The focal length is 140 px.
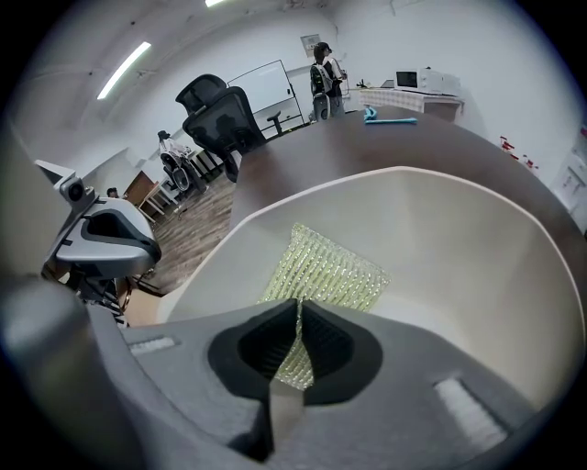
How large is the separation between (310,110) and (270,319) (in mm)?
4323

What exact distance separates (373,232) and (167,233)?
11.875ft

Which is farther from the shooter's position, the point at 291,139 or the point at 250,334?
the point at 291,139

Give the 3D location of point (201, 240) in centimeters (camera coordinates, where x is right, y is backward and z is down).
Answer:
(-131.6, -172.3, 11.4)

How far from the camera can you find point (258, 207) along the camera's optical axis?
28.7 cm

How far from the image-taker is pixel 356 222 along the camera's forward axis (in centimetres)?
11.4

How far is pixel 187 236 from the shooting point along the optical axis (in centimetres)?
194.1

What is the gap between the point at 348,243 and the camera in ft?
0.41

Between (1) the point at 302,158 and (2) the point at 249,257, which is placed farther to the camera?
(1) the point at 302,158

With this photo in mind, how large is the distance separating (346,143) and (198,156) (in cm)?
389.7

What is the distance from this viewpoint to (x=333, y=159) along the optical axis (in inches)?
12.09

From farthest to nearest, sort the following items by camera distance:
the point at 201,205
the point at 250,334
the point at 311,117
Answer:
the point at 311,117
the point at 201,205
the point at 250,334

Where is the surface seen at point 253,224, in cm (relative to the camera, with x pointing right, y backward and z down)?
(-3.4, -10.7, -0.6)

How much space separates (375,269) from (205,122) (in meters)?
1.19

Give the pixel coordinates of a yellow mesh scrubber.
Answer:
[326,271]

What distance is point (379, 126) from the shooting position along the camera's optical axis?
1.177 ft

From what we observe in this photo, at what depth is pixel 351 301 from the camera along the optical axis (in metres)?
0.12

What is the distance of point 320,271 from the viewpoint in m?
0.12
